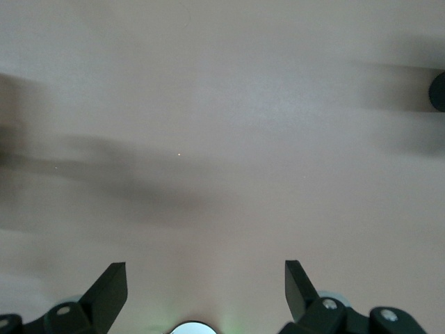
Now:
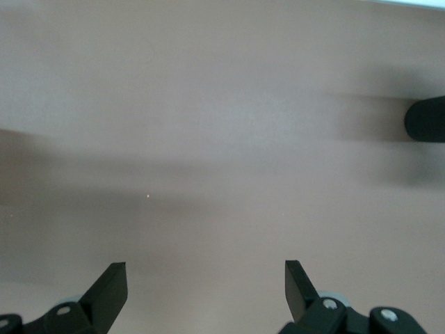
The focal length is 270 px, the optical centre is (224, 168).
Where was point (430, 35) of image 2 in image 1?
out of view
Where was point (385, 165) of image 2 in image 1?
[406, 134]
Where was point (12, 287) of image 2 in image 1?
[55, 232]
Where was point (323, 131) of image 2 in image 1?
[348, 99]
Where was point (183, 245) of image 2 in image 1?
[210, 203]
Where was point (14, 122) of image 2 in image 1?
[59, 81]
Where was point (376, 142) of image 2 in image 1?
[399, 112]
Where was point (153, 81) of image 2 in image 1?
[188, 45]
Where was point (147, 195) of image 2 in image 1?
[178, 154]
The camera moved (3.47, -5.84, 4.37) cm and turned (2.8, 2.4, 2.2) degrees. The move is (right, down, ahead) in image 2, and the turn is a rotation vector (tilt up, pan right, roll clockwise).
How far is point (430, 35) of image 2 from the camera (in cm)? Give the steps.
In image 1: out of view, so can't triangulate
Depth ≈ 58.5 cm
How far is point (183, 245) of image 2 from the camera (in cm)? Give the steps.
In image 1: (210, 203)
Lens distortion: small
Corrected for the turn = (210, 203) rotated by (-2.8, -2.4, -2.2) degrees = (200, 217)
Disparity in y = 217 - 245 = -28 px
Pixels from centre = 217 - 168 = 49 px
Depth = (focal length * move down - pixels from centre * move ahead) / disparity = (270 * (-5.84) - 49 * 4.37) / (-28) = (-1576.8 - 214.13) / (-28) = -1790.93 / (-28) = 64.0 cm
